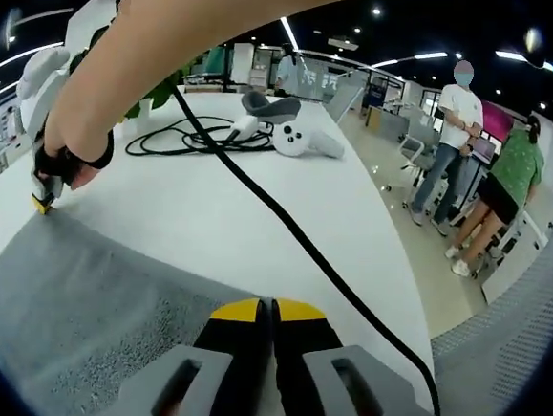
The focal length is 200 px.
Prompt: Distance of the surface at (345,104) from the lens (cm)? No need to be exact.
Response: 86 centimeters

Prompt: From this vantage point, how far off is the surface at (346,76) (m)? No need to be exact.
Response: 4.83 meters

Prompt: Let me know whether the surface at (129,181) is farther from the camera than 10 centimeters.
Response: Yes

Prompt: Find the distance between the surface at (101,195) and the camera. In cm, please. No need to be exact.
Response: 19 centimeters

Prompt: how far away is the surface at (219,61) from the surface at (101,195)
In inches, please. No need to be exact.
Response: 66 inches

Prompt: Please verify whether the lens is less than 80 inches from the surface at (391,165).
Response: No

